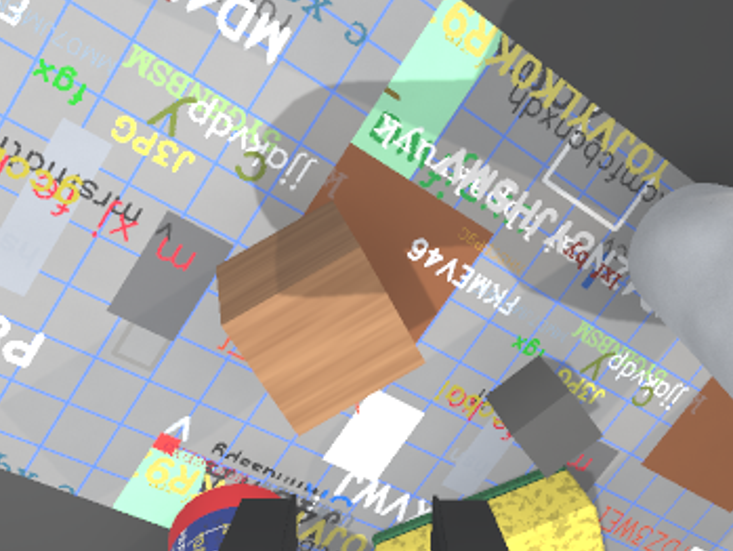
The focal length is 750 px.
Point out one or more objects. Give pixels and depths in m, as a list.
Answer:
- sponge (538, 543): 0.336 m
- cube (313, 318): 0.250 m

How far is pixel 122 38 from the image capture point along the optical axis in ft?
0.828

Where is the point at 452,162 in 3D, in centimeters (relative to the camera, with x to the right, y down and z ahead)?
(3.4, -4.5, 29.6)

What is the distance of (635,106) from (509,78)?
0.058 metres

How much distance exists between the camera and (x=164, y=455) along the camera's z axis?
318mm

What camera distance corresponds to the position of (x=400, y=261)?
308mm

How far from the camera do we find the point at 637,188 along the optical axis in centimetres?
31.9

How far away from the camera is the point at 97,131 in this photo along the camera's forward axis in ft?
0.860

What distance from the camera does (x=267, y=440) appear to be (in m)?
0.327

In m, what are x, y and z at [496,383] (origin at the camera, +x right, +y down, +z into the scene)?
(0.060, 0.049, 0.342)

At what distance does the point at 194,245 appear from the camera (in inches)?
11.25

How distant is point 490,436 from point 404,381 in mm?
55

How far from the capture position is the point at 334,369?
0.852 feet
